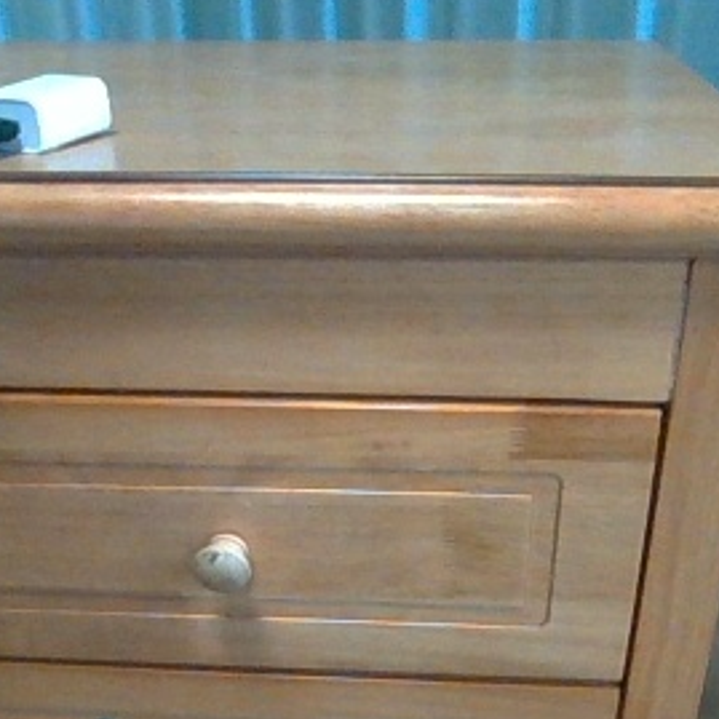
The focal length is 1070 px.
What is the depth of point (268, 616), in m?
0.521
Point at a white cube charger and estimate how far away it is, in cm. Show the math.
Pixel: (60, 108)
Edges: (32, 77), (52, 147)
Size in pixels = sqrt((52 - 32)^2 + (147 - 77)^2) = 73 px
Actual size ≈ 3.1 cm
Distance from the camera = focal length * actual size / size in pixels = 1070 * 3.1 / 73 = 45.4 cm
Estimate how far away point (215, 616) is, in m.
0.523
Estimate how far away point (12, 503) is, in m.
0.498
